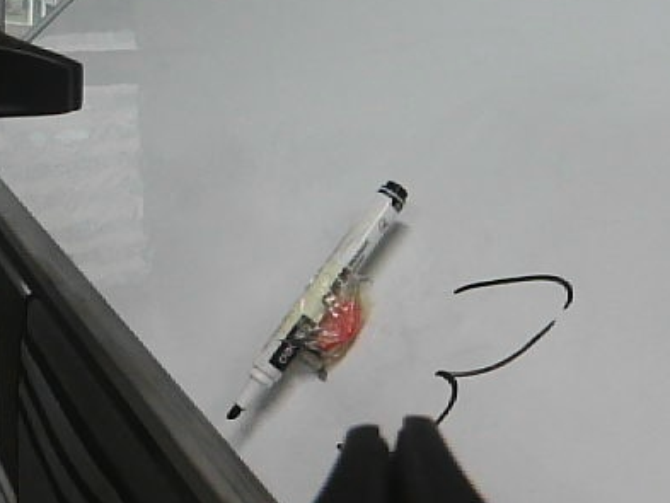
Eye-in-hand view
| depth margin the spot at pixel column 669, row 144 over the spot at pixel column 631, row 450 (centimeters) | 6.8 |
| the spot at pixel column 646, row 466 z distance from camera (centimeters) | 29.3 |
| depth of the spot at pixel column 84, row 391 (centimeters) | 58.5 |
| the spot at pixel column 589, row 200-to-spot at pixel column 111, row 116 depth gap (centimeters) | 31.9 |
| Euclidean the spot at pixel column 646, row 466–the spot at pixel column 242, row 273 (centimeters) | 25.8 |
